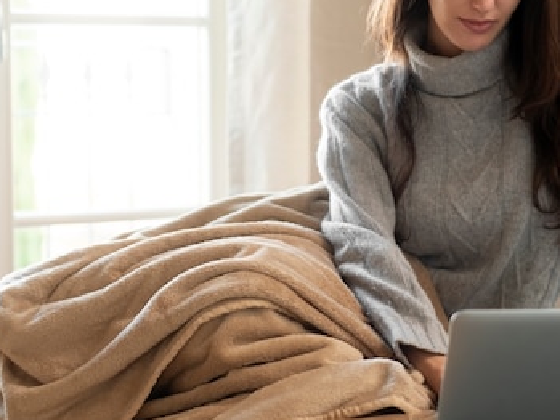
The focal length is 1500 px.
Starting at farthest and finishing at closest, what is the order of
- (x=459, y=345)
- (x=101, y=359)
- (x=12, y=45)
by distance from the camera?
(x=12, y=45) > (x=101, y=359) > (x=459, y=345)

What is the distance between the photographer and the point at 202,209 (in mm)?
2269

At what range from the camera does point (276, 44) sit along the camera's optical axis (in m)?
3.55

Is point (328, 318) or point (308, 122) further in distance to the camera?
point (308, 122)

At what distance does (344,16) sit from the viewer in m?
3.66

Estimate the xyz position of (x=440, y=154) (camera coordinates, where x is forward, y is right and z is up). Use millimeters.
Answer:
(2160, 232, 80)

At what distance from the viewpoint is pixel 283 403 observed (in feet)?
5.55

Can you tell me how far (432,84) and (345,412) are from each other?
64cm

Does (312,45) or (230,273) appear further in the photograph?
(312,45)

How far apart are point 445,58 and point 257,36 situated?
1.44 meters

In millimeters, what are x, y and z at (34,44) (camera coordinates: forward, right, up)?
(3534, -581, 393)

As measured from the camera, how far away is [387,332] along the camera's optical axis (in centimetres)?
190

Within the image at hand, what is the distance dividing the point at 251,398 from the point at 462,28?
2.20 ft

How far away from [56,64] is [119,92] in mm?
174

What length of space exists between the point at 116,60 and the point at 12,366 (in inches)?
70.2

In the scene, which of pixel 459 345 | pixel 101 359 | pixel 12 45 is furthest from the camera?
pixel 12 45

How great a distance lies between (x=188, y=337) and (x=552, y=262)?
57 cm

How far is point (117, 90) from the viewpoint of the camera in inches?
144

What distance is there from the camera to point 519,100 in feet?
6.97

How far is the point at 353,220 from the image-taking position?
2.09 m

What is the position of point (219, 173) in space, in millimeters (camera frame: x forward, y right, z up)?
(3757, -153, 91)

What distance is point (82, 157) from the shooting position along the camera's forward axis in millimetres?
3620

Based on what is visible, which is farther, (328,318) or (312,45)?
(312,45)
